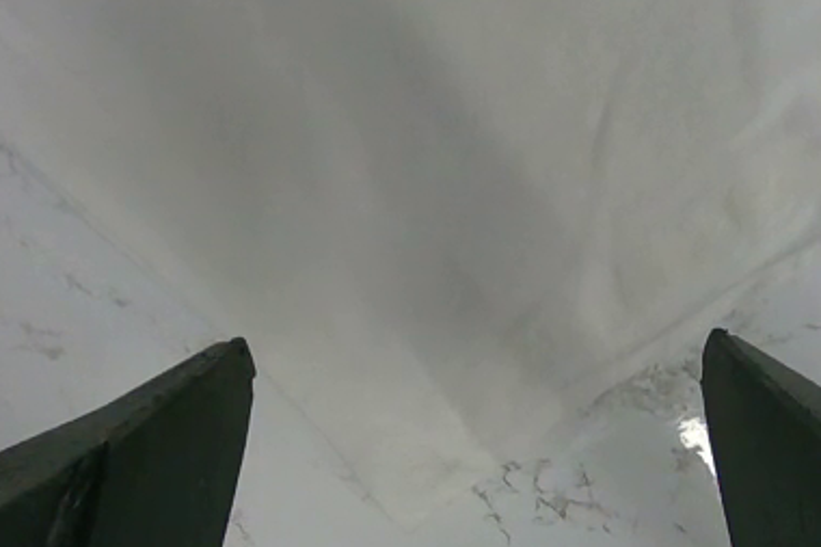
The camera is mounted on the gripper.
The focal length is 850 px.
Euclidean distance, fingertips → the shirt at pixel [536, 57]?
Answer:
2.8 inches.
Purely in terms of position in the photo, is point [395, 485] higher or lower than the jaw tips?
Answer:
Lower.
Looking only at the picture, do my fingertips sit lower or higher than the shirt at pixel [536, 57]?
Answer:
Lower.
